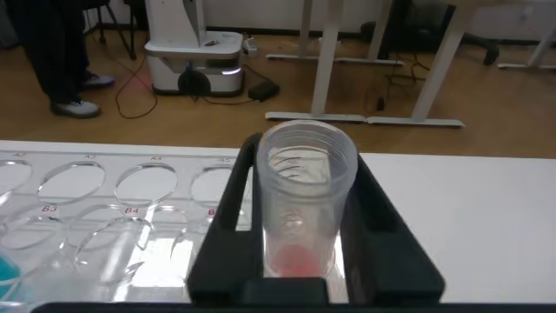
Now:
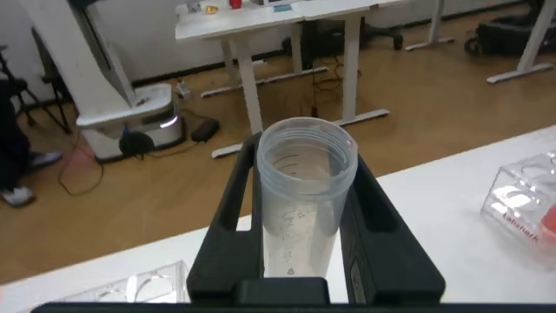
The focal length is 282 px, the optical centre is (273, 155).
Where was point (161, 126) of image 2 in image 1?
[222, 73]
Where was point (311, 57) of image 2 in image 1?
[388, 49]
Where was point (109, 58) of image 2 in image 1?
out of view
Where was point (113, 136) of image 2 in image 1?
[175, 69]
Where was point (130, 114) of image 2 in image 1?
[197, 52]
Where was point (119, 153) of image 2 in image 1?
[176, 88]
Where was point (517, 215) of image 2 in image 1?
out of view
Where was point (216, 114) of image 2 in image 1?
[277, 78]
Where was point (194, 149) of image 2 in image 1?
[248, 105]
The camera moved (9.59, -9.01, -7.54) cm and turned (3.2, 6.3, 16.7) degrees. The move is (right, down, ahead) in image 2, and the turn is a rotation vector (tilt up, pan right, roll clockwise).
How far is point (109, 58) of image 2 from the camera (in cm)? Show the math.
In image 1: out of view, so can't triangulate
Depth ≈ 157.7 cm
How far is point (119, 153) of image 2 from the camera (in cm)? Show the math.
In image 1: (176, 88)
Lens distortion: small
Without the rotation = (176, 88) rotated by (-3.2, -6.3, -16.7) degrees = (127, 138)
Parallax in y = 138 - 153 = -15 px
Pixels from centre = 138 - 155 = -17 px
Depth = (focal length × move down - pixels from centre × move ahead) / parallax = (282 × (-9.01) - (-17) × (-7.54)) / (-15) = (-2540.82 - 128.18) / (-15) = -2669 / (-15) = 177.9 cm
